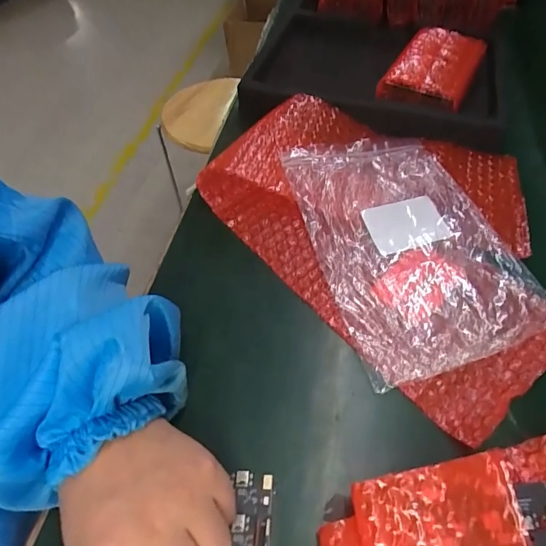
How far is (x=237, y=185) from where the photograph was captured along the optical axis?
406 millimetres

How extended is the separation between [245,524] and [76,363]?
0.132 meters

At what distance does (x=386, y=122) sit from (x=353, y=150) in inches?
2.79

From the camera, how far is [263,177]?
37.8 cm

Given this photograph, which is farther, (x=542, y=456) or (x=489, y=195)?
(x=489, y=195)

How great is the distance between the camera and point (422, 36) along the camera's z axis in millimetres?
475

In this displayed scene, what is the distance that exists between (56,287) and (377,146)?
0.319 meters

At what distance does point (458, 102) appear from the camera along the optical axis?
0.412 metres

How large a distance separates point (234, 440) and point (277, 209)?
20.2 cm

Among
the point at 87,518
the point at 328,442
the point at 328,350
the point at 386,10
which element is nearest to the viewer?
the point at 87,518

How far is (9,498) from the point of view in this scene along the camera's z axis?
0.233 m

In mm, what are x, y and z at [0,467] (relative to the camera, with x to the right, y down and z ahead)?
(-131, 93, 213)

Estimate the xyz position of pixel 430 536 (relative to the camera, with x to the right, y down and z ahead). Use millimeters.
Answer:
(81, 135, 217)

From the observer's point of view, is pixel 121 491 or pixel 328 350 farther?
pixel 328 350

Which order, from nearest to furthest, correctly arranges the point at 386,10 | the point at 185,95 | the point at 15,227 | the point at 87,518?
the point at 87,518, the point at 15,227, the point at 386,10, the point at 185,95

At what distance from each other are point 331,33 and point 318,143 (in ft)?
1.003

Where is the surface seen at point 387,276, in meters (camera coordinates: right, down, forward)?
(0.094, 0.002, 0.336)

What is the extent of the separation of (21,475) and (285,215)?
261 millimetres

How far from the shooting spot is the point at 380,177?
0.398 m

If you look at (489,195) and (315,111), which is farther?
(315,111)

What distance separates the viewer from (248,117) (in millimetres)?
516

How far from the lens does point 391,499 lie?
8.83 inches

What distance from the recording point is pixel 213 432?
280 millimetres
